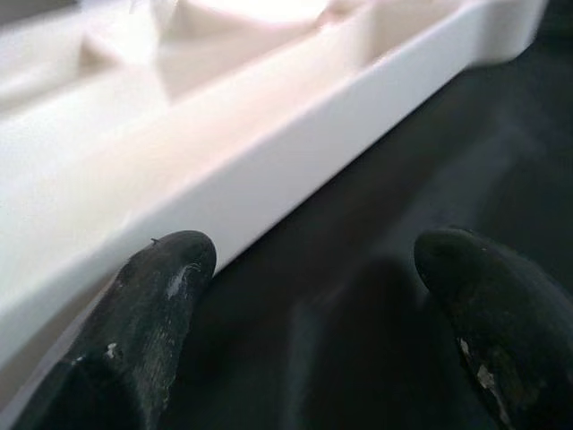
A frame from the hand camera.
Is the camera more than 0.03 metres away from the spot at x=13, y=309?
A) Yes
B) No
A) Yes
